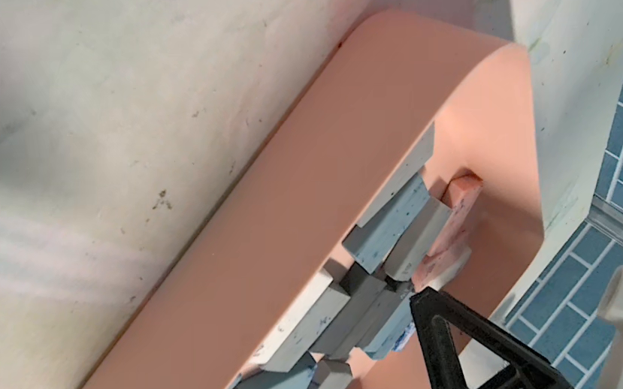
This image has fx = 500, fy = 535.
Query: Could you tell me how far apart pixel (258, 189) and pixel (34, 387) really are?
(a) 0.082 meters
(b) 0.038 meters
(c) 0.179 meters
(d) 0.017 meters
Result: (a) 0.082 meters
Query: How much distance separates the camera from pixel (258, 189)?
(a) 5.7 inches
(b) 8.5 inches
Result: (a) 5.7 inches
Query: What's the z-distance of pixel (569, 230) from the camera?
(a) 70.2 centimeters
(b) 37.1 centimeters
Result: (a) 70.2 centimeters
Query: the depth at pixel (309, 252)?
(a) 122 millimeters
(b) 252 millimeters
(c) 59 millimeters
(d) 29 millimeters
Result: (a) 122 millimeters
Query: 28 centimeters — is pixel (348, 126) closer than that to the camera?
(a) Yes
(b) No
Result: (a) Yes
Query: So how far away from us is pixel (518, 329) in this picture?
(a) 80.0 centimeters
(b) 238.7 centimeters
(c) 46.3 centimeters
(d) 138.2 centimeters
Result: (a) 80.0 centimeters
